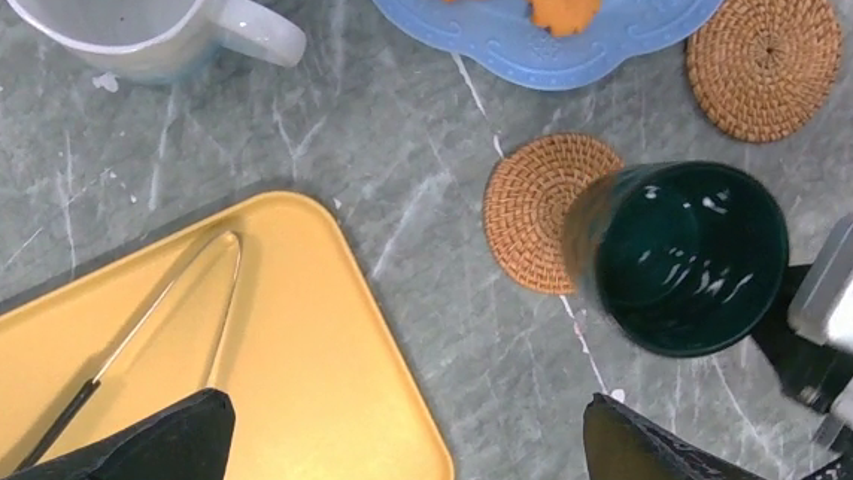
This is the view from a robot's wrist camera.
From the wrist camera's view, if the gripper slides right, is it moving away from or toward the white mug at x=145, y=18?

Away from.

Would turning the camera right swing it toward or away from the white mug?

Away from.

